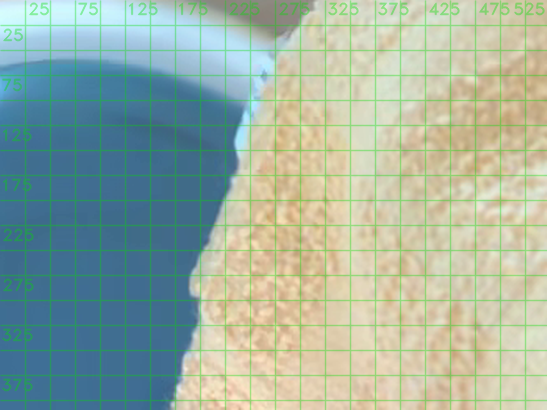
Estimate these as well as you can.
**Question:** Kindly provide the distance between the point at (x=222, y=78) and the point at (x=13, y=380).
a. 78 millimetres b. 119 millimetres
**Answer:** b

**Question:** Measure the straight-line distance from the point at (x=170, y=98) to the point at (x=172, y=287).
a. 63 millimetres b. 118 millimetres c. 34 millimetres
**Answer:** a

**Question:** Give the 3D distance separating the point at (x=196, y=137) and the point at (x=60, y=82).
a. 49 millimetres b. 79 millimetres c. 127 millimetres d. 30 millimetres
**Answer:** a

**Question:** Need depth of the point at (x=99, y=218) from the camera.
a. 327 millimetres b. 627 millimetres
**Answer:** a

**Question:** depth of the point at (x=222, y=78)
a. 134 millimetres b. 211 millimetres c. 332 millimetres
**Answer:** c

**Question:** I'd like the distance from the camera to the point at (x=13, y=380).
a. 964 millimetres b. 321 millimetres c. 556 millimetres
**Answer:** b

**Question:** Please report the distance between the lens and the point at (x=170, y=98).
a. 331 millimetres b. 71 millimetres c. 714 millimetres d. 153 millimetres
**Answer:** a

